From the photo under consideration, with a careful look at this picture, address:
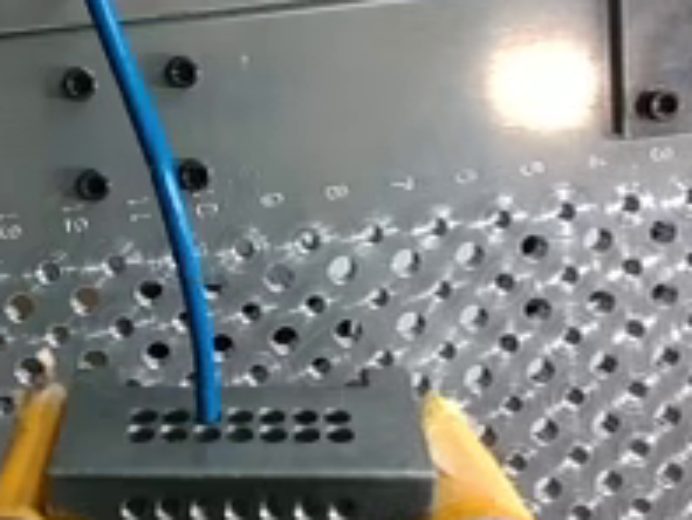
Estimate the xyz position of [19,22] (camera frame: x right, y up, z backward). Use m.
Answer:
(-0.094, 0.069, -0.299)

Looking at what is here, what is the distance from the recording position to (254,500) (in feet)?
0.361

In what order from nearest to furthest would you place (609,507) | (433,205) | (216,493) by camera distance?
(216,493) → (433,205) → (609,507)

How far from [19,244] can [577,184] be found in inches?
6.77

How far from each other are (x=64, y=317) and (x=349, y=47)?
0.119 m

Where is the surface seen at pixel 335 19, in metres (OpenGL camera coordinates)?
(-0.003, 0.071, -0.315)

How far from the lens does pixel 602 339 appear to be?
1.138ft

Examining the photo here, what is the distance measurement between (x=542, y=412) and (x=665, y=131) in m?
0.095

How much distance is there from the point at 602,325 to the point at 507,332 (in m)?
0.030

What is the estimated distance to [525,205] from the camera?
33.5 cm

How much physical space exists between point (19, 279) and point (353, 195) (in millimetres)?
105

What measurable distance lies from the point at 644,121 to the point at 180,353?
15.7cm

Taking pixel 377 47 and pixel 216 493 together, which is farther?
pixel 377 47

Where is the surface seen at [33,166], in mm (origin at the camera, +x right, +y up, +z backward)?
(-93, 28, -307)

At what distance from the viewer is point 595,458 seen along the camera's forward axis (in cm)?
35.4

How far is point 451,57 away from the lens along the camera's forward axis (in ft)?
1.060

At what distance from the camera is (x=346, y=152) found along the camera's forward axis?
323 millimetres

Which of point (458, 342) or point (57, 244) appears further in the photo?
point (458, 342)

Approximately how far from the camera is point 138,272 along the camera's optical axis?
318 mm

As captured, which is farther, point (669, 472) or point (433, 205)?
point (669, 472)

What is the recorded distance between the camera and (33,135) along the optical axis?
1.003 ft

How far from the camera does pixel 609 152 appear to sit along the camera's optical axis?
0.336m

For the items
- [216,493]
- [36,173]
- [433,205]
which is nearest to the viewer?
[216,493]
